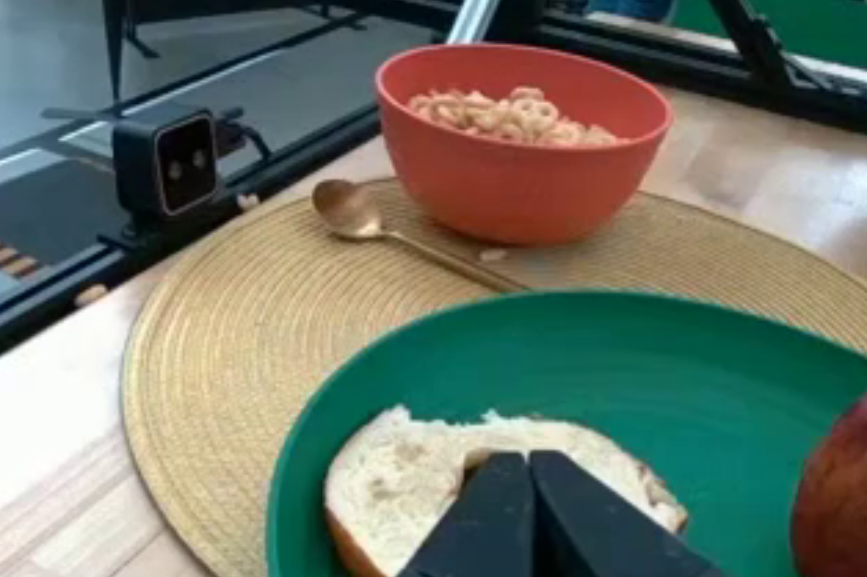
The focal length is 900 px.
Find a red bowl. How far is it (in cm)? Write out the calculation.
Location: (523, 194)
Edges: (387, 144), (658, 144)
Apparent size = 658 - 387 = 271 px
Real size ~ 12.6 cm
Depth = focal length * real size / apparent size = 900 * 12.6 / 271 = 41.8 cm
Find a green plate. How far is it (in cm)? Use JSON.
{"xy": [713, 387], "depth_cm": 35.5}
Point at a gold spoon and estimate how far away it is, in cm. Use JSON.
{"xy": [343, 202], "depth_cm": 46.1}
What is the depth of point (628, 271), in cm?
45.6
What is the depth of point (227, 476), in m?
0.314
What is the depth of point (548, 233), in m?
0.437
